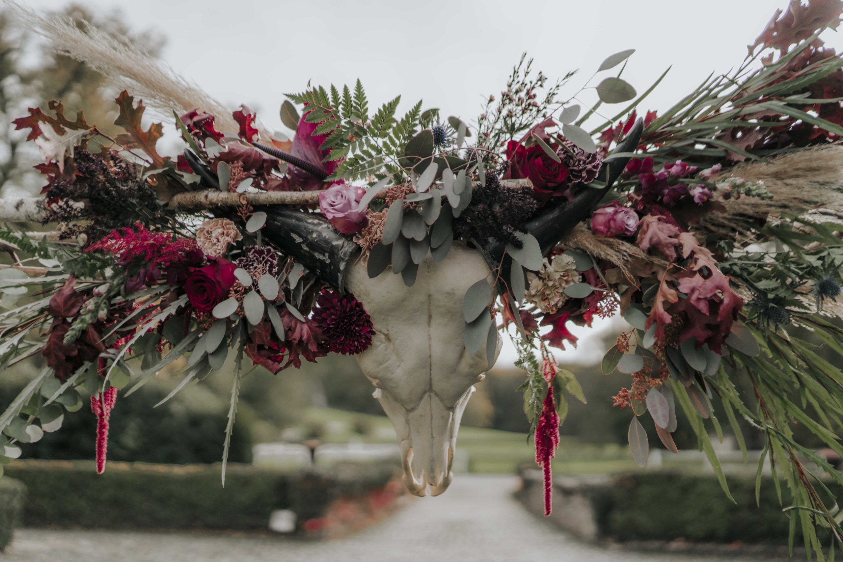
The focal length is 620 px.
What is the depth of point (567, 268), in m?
1.018
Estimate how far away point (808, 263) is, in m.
0.965
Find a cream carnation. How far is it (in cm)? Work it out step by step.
Pixel: (552, 283)
Edge pixels: (536, 305), (570, 256)
Size in the image = sqrt((570 - 536)^2 + (305 - 256)^2) = 60 px
Physical size: about 9.8 cm
Distance = focal length * physical size / size in the image = 620 * 9.8 / 60 = 101.3 cm
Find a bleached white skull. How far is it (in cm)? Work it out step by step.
Pixel: (418, 314)
Edge pixels: (405, 483), (428, 257)
Size in the image = sqrt((428 - 405)^2 + (483 - 257)^2) = 227 px
Physical size: about 37.4 cm
Distance = focal length * physical size / size in the image = 620 * 37.4 / 227 = 102.1 cm
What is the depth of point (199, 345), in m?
0.981
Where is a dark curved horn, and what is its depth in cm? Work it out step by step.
Pixel: (296, 234)
Edge pixels: (184, 157), (348, 266)
Size in the image = sqrt((348 - 184)^2 + (266 - 157)^2) = 197 px
Physical size: about 32.0 cm
Distance = focal length * physical size / size in the image = 620 * 32.0 / 197 = 100.7 cm
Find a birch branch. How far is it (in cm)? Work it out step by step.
Pixel: (273, 196)
Edge pixels: (169, 201), (531, 184)
Size in the image = sqrt((531 - 169)^2 + (201 - 184)^2) = 362 px
Physical size: about 59.5 cm
Distance = focal length * physical size / size in the image = 620 * 59.5 / 362 = 101.9 cm
